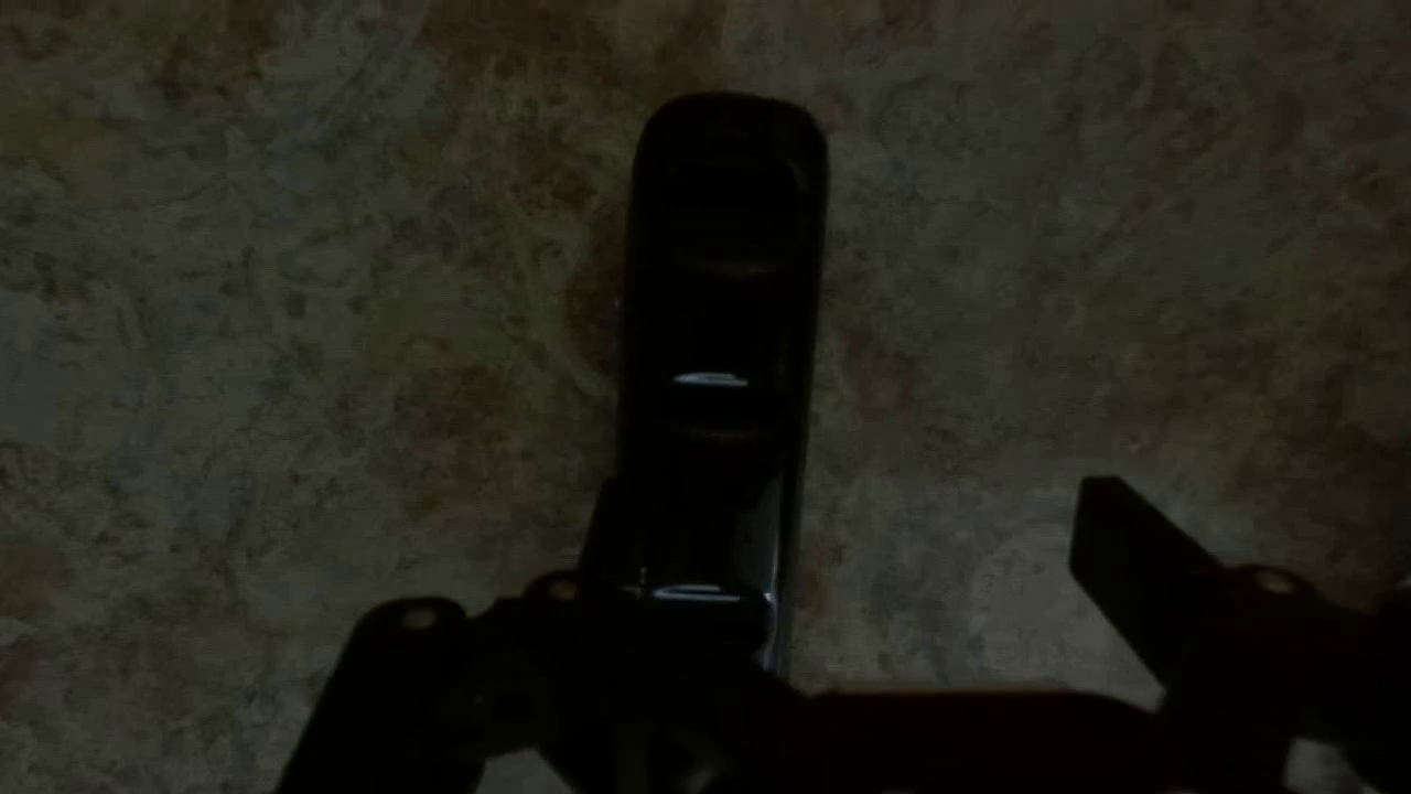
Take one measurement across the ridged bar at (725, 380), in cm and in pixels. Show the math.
True size ≈ 4.2 cm
Endpoints: (618, 370), (809, 389)
Size in the image = √((809 − 618)² + (389 − 370)²) = 192 px
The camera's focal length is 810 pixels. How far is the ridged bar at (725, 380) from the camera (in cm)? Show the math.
Distance from the camera = focal length × true size ÷ size in the image = 810 × 4.2 ÷ 192 = 17.7 cm
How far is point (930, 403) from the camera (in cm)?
20.8
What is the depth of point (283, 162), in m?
0.194
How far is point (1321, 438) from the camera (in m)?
0.213
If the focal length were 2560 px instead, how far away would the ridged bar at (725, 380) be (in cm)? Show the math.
Distance from the camera = focal length × true size ÷ size in the image = 2560 × 4.2 ÷ 192 = 56.0 cm
